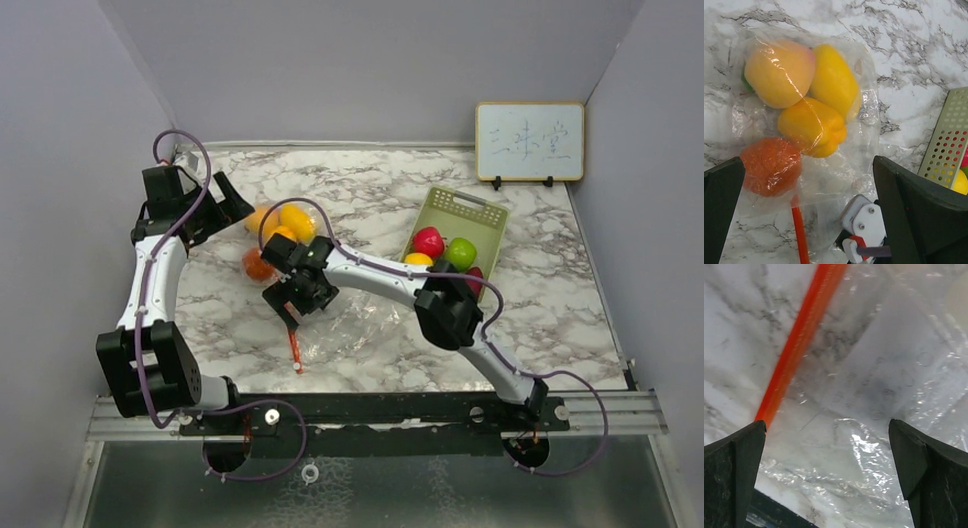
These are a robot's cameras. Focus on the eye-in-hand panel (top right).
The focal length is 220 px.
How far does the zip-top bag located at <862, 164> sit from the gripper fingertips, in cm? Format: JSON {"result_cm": 27.3}
